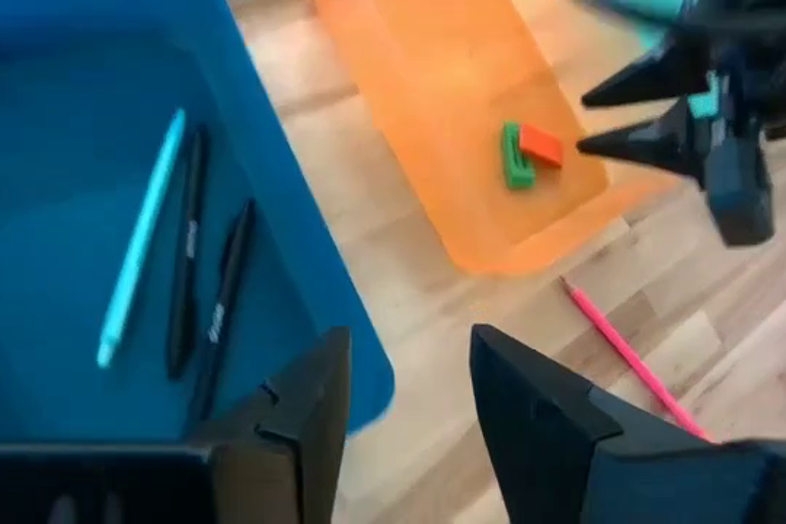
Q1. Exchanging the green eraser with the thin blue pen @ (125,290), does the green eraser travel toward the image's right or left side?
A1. left

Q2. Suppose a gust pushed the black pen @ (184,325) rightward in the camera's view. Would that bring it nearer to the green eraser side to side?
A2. yes

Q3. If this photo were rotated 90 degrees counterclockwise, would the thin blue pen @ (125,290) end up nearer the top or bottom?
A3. bottom

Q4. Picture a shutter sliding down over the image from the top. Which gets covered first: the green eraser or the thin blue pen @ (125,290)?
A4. the green eraser

